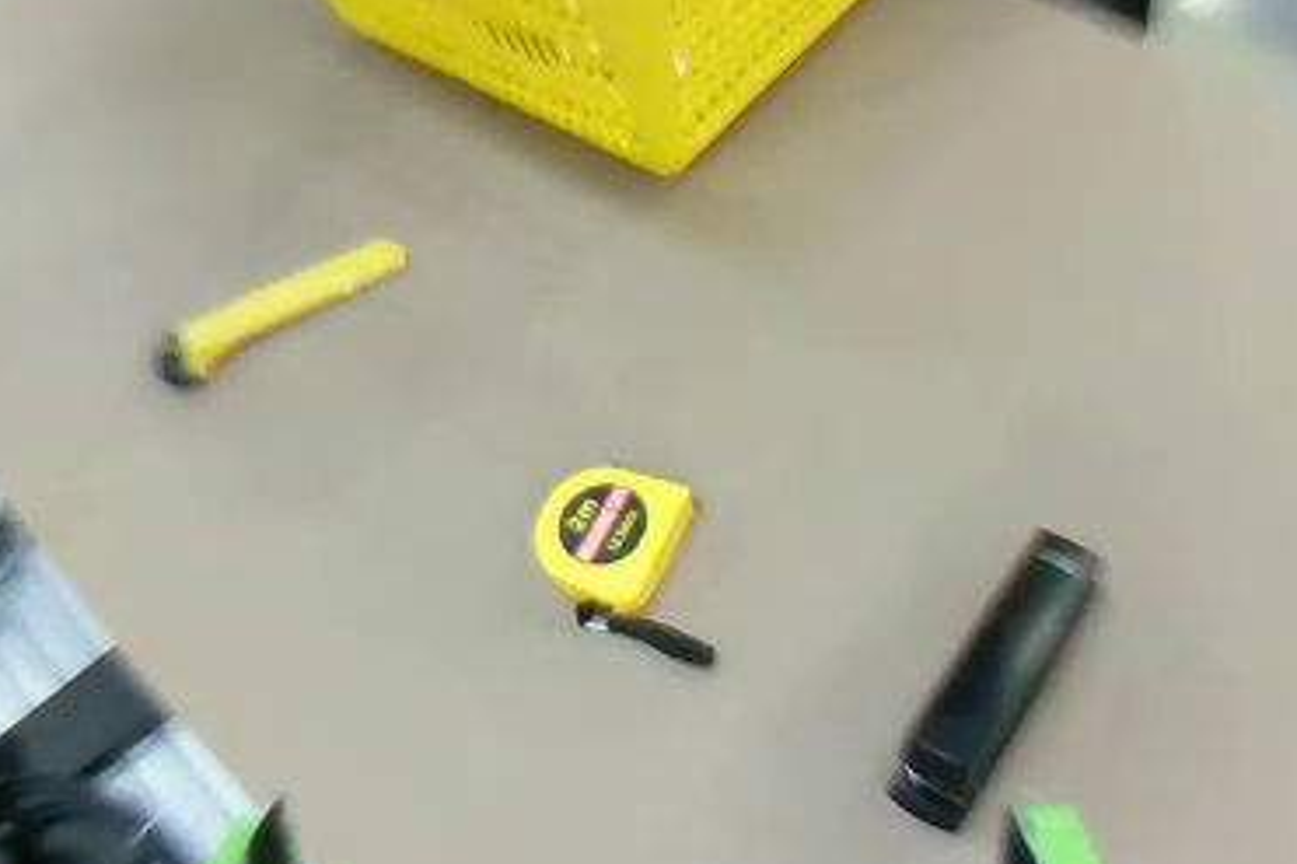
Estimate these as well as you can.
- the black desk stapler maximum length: 12 cm
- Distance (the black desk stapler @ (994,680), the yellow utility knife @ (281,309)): 41 cm
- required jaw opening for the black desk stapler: 4 cm
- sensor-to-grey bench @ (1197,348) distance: 54 cm
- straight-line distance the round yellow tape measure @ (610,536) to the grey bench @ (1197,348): 28 cm
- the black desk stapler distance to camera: 44 cm
